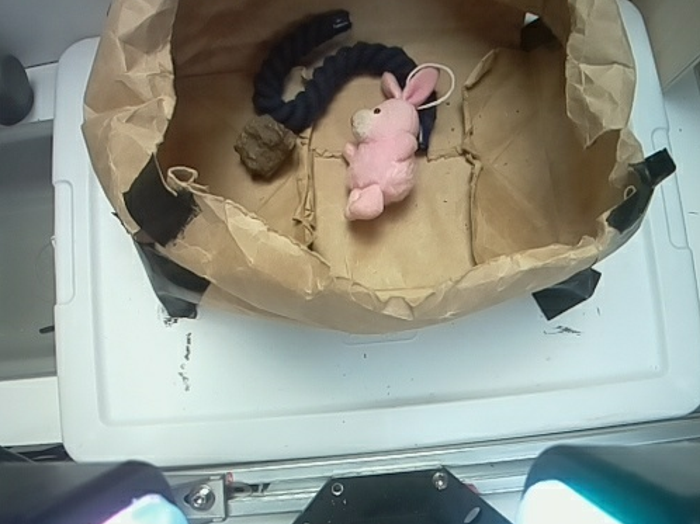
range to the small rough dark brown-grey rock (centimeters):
27.4
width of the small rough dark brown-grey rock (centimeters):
3.0
